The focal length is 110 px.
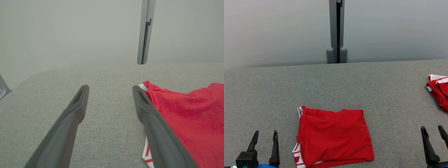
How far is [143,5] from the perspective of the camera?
0.565 meters

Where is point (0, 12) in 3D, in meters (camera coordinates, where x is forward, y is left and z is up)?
(0.579, 0.607, 0.386)

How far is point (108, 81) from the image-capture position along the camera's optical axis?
1.137 feet

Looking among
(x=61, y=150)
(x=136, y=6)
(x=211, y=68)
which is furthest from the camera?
(x=136, y=6)

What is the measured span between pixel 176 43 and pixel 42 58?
33.40 inches

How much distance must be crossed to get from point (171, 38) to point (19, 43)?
91.5 cm

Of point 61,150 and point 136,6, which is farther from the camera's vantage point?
point 136,6

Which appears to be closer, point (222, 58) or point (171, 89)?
point (171, 89)

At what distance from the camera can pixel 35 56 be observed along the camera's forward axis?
0.724m

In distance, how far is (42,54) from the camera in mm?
717

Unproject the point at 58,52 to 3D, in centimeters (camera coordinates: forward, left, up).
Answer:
(70.9, 33.3, 20.0)

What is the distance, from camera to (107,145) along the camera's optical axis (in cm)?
19.2

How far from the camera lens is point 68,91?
0.320 metres

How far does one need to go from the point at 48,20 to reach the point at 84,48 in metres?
0.239

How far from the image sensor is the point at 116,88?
0.312 m

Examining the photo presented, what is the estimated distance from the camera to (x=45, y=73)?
1.493ft

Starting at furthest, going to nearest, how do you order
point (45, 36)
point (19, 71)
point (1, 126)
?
point (19, 71)
point (45, 36)
point (1, 126)

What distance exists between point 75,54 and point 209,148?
73.0cm

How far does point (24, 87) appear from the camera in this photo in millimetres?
372

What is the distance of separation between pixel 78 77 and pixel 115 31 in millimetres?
399

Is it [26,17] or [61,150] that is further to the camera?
[26,17]

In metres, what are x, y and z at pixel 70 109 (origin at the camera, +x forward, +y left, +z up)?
(0.075, 0.027, -0.017)
